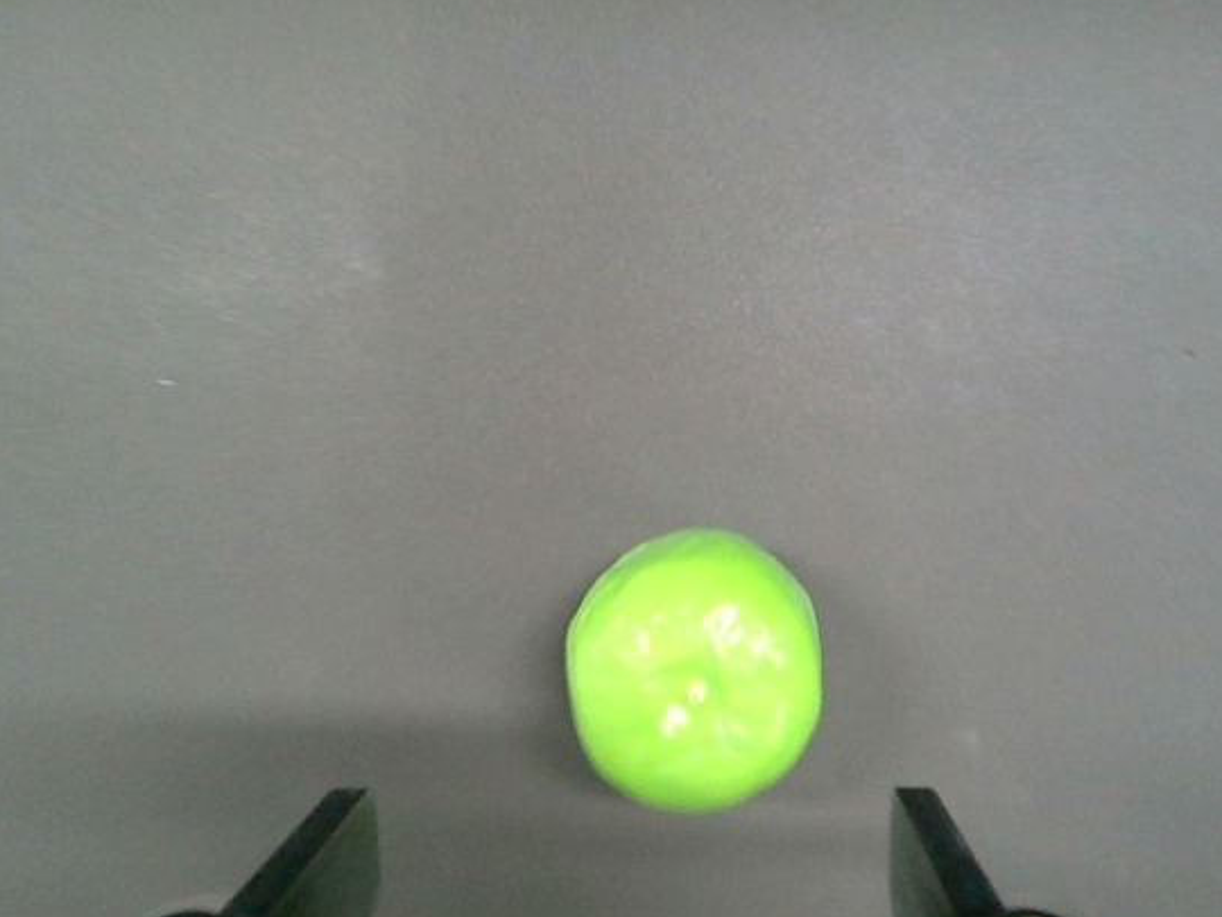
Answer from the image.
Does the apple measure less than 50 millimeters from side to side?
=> No.
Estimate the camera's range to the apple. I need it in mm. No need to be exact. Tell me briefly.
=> Looks like 225 millimeters.
